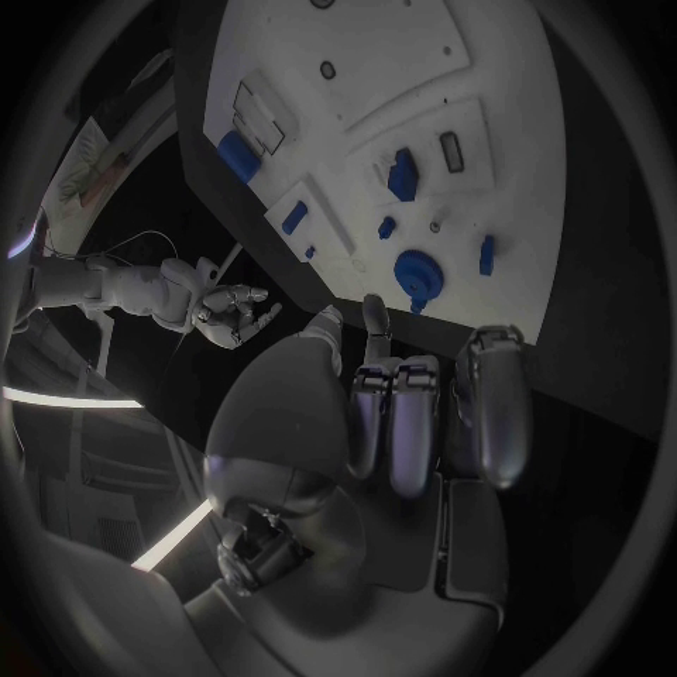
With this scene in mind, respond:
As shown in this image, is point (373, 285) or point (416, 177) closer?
point (416, 177)

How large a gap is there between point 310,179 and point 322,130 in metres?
0.060

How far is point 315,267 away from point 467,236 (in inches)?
11.66

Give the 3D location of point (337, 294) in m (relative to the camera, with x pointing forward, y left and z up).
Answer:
(0.408, 0.009, 0.078)

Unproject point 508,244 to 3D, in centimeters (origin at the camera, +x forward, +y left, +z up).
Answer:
(11.5, -13.7, 6.3)

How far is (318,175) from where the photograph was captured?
0.624 ft

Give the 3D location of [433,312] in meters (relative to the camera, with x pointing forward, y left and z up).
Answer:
(0.257, -0.132, 0.031)

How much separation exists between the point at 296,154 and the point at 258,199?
18.4cm

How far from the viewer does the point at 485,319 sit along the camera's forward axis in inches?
7.60

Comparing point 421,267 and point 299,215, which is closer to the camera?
point 421,267

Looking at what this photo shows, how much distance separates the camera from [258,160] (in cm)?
20.7

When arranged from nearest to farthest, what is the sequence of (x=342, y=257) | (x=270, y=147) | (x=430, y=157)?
(x=430, y=157) → (x=270, y=147) → (x=342, y=257)

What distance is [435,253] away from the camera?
0.180m

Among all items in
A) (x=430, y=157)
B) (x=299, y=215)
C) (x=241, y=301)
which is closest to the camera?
(x=430, y=157)

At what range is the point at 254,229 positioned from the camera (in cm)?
43.1

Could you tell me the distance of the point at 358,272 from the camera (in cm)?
30.2

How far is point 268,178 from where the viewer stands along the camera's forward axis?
23.5cm

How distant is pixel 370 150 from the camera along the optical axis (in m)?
0.128

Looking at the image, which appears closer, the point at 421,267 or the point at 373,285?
the point at 421,267

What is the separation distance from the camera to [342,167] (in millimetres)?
165

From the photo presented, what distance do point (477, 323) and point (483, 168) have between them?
0.164m

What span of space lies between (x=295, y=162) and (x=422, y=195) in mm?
153

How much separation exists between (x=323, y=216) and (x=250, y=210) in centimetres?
25.5
